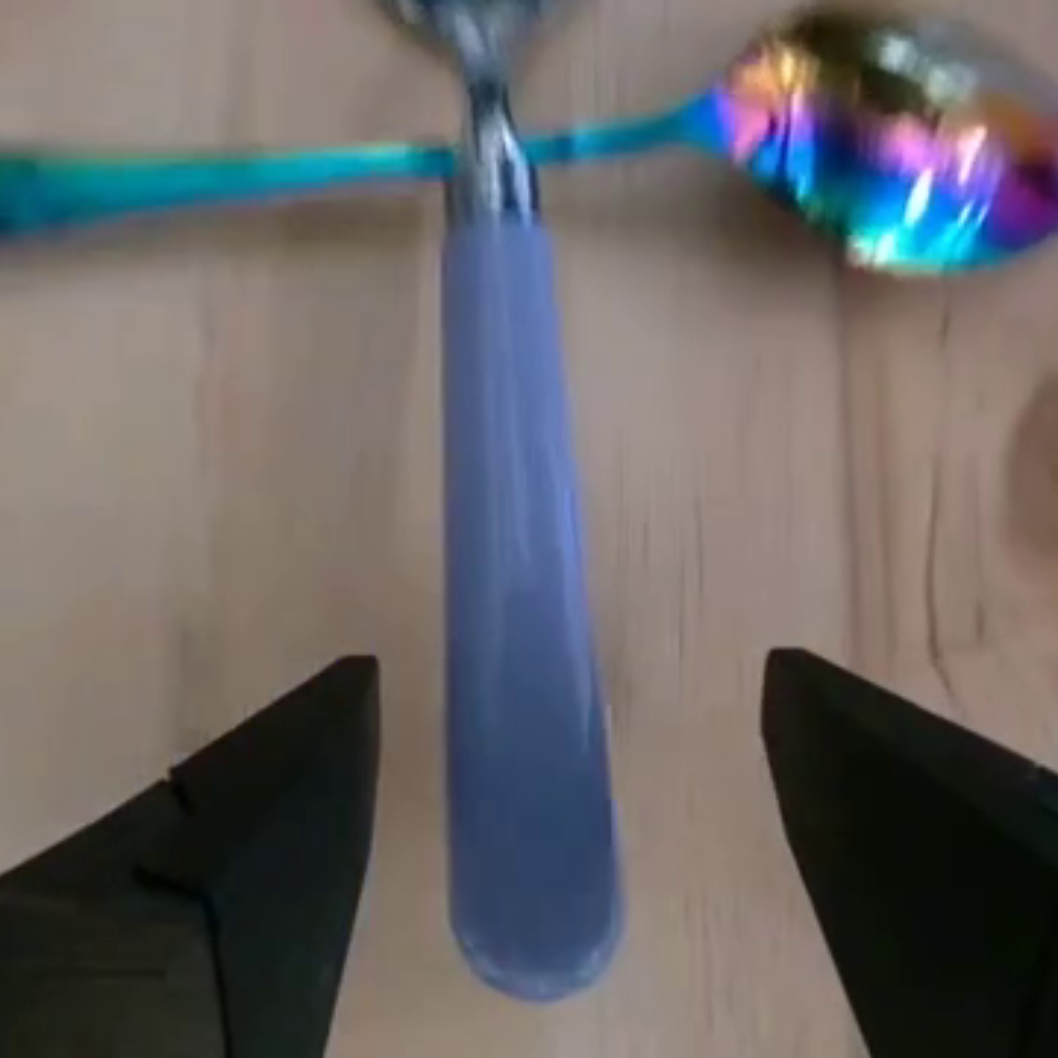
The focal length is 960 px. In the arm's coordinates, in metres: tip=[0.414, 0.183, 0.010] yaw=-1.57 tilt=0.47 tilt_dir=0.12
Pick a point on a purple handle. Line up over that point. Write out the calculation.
Purple handle: at (515, 733)
Spot straight below the gripper: (579, 693)
Gap right in the image ≈ -0.007 m
Gap up in the image ≈ -0.004 m
Image right, in the arm's axes = (cos(yaw), sin(yaw)) = (cos(-1.57), sin(-1.57)) = (0.001, -1.000)
Image up, in the arm's axes = (-sin(yaw), cos(yaw)) = (1.000, 0.001)
Move = gap right × image right + gap up × image up = -0.007 × (0.001, -1.000) + (-0.004) × (1.000, 0.001) = (-0.004, 0.007) m
Goal = tip + move = (0.414, 0.183) + (-0.004, 0.007) = (0.410, 0.190) m
Length of the move = √((-0.004)² + 0.007²) = 0.008 m
Lined up before moving (within 0.02 m)? 0.008 < 0.02, so yes
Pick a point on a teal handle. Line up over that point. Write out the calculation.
Teal handle: at (119, 195)
Spot straight below the gripper: (579, 693)
Gap right in the image ≈ -0.060 m
Gap up in the image ≈ 0.063 m
Image right, in the arm's axes = (cos(yaw), sin(yaw)) = (cos(-1.57), sin(-1.57)) = (0.001, -1.000)
Image up, in the arm's axes = (-sin(yaw), cos(yaw)) = (1.000, 0.001)
Move = gap right × image right + gap up × image up = -0.060 × (0.001, -1.000) + 0.063 × (1.000, 0.001) = (0.063, 0.060) m
Goal = tip + move = (0.414, 0.183) + (0.063, 0.060) = (0.477, 0.243) m
Length of the move = √(0.063² + 0.060²) = 0.087 m
Lined up before moving (within 0.02 m)? 0.087 ≥ 0.02, so no
